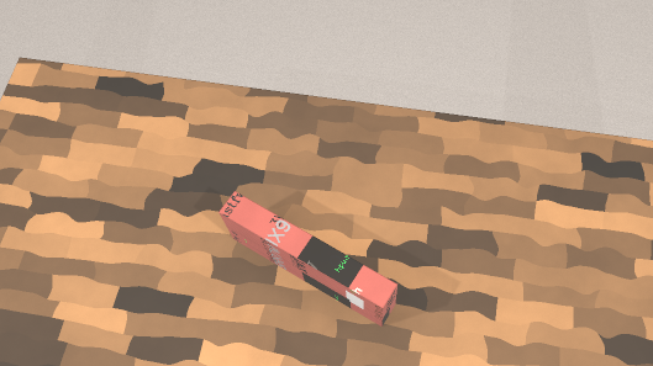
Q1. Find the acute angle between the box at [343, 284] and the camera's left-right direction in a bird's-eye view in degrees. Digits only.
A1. 33

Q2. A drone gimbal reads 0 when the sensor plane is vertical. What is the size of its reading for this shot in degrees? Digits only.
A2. 64

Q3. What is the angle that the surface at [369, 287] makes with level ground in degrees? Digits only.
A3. 0

